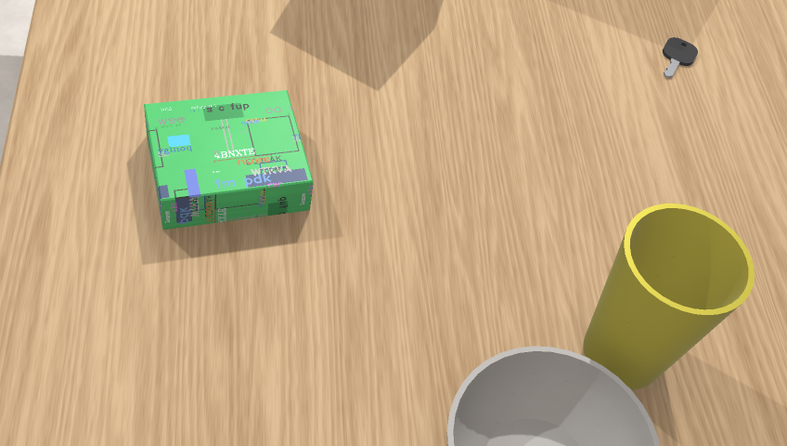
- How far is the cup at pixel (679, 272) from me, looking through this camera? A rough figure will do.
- 52 cm
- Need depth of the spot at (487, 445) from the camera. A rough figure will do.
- 50 cm
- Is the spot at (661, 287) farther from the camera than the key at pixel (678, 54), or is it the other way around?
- the key at pixel (678, 54)
